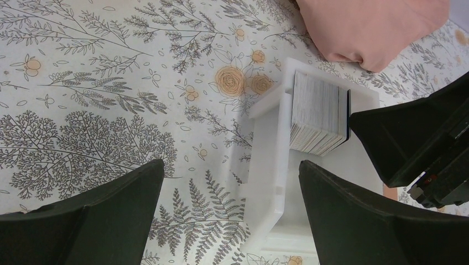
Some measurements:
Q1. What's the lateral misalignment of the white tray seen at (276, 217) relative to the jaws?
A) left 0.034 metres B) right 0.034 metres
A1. B

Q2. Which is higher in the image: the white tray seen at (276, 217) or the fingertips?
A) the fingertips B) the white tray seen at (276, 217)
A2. A

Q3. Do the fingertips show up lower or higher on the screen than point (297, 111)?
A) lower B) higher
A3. A

